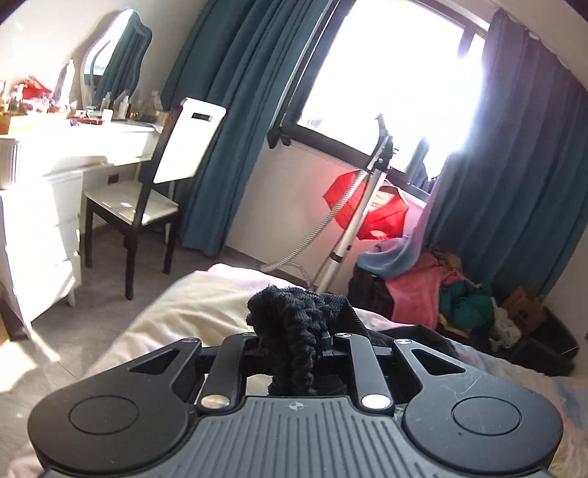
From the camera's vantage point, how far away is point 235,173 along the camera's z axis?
1482 millimetres

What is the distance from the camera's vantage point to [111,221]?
989mm

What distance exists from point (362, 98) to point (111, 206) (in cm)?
150.5

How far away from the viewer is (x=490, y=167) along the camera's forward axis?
1239 millimetres

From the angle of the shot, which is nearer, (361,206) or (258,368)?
(258,368)

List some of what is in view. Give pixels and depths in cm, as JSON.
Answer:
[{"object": "red cloth", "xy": [382, 213], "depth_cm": 120.2}, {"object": "garment steamer pole", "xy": [360, 206], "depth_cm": 102.1}, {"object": "black chair", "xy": [143, 206], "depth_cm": 92.3}, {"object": "teal curtains", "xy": [228, 129], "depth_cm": 139.1}]

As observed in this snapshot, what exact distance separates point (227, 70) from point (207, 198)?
0.789 meters

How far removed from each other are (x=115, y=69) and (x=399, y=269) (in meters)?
1.877

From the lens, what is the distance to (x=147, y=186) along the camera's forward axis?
2.922ft

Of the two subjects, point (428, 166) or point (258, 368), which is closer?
point (258, 368)

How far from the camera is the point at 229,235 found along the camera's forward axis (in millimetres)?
1729

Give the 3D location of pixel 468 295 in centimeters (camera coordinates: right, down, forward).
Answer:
(85.8, 19.1, 116.4)

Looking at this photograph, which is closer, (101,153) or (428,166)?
(101,153)

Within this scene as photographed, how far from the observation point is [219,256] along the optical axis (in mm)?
1714

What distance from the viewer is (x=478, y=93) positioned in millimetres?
1064

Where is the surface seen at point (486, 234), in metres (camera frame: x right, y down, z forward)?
(1.176, -0.140, 1.396)

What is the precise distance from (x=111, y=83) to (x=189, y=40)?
0.551 m

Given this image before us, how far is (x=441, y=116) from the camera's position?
1.379 meters
